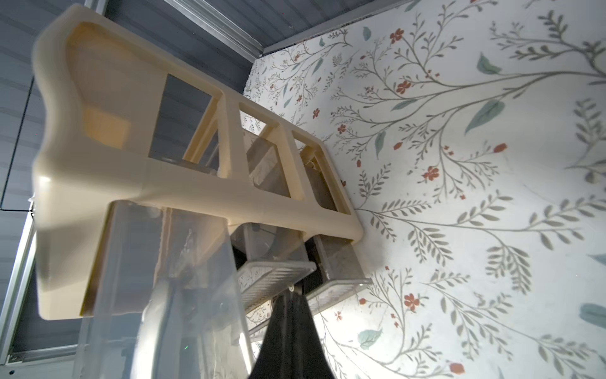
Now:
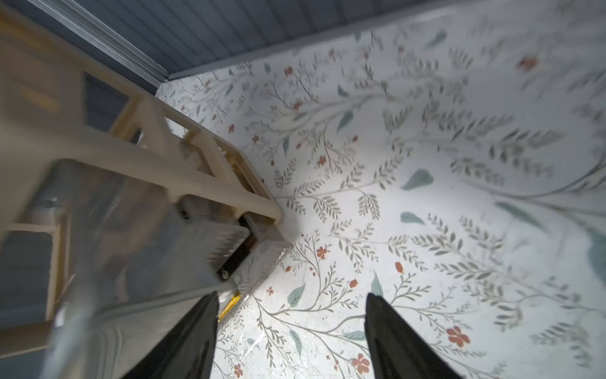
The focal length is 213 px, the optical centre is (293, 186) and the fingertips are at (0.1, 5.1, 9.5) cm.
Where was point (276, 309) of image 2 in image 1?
[343, 341]
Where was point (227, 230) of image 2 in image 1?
[287, 267]
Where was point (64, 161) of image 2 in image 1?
[118, 202]
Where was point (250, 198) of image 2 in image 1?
[323, 218]
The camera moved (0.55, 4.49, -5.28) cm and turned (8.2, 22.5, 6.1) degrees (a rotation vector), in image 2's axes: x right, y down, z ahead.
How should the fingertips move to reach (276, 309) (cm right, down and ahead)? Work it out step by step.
Match in image 1: (343, 341)
Lens distortion: small
Without the rotation = (343, 341) rotated by (-8.2, -22.5, -6.1) degrees = (279, 385)
Parallax in y = 385 - 309 = 76 px
Pixels from centre = 385 - 186 = 199 px
Depth = (focal length * move down - pixels from centre * move ahead) / parallax = (213 * 4.49 - 199 * (-5.28)) / 76 = (956.37 - (-1050.72)) / 76 = 2007.09 / 76 = 26.4 cm
Right of the camera ~ -2.1 cm
Down from the camera ~ 14.4 cm
From the fingertips = (right, down, depth) - fingertips = (-2.1, 14.4, 26.4) - (0.1, 5.1, 9.5) = (-2.2, 9.3, 16.9) cm
Between the fingers? no
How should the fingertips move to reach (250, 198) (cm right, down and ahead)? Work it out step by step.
Match in image 1: (323, 218)
Lens distortion: small
Without the rotation = (323, 218) rotated by (-8.2, -22.5, -6.1) degrees = (243, 252)
Parallax in y = 252 - 198 = 54 px
Pixels from centre = 252 - 186 = 66 px
Depth = (focal length * move down - pixels from centre * move ahead) / parallax = (213 * 4.49 - 66 * (-5.28)) / 54 = (956.37 - (-348.48)) / 54 = 1304.85 / 54 = 24.2 cm
Right of the camera = (x - centre x) * depth / focal length = (250 - 293) * 24.2 / 213 = -4.9 cm
Down from the camera = (y - centre y) * depth / focal length = (198 - 186) * 24.2 / 213 = 1.4 cm
From the fingertips = (right, down, depth) - fingertips = (-4.9, 1.4, 24.2) - (0.1, 5.1, 9.5) = (-5.0, -3.7, 14.7) cm
Between the fingers? no
